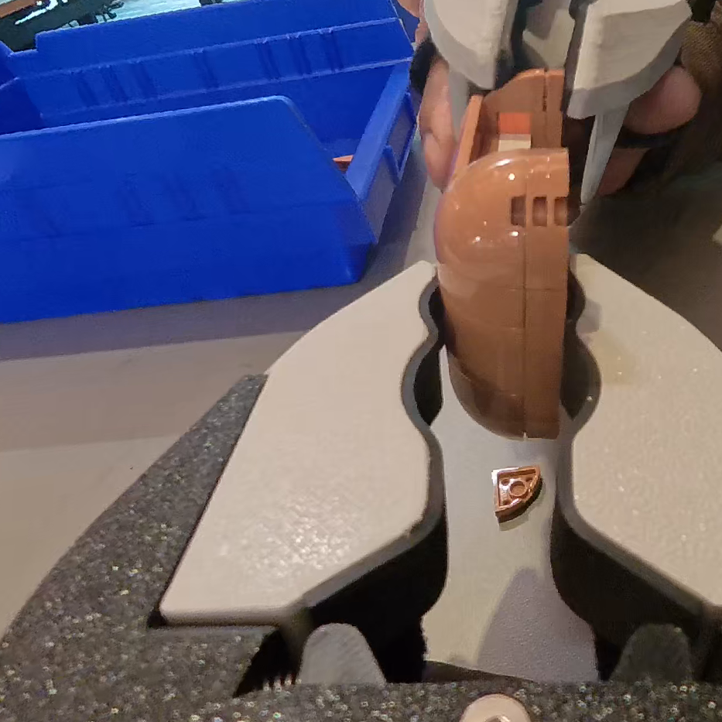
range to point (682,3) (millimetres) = 129
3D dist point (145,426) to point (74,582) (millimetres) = 221
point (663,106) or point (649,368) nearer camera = point (649,368)
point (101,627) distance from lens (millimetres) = 71
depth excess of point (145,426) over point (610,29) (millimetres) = 175
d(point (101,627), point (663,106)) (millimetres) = 194
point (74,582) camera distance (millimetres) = 76
